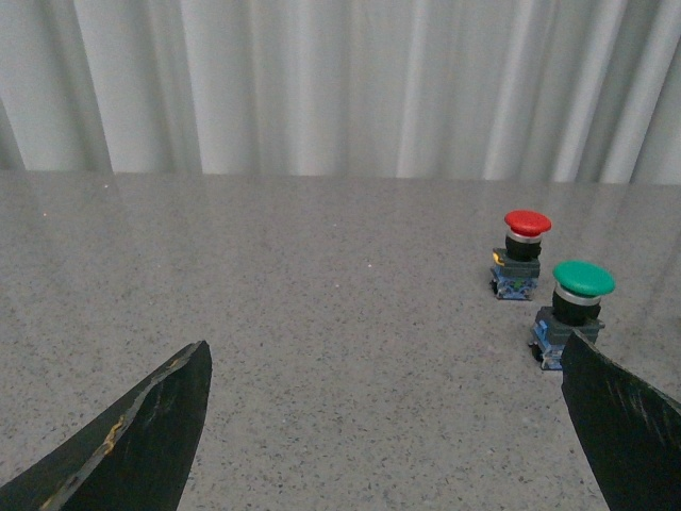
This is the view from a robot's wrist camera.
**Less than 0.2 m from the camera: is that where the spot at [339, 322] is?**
no

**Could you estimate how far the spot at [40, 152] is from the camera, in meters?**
roughly 0.681 m

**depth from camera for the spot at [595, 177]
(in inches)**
roughly 27.5 in

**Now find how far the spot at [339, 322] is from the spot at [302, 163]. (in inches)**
roughly 15.2 in

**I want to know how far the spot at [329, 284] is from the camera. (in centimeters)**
roughly 40.8 cm

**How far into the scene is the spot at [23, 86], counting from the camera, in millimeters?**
roughly 633 mm

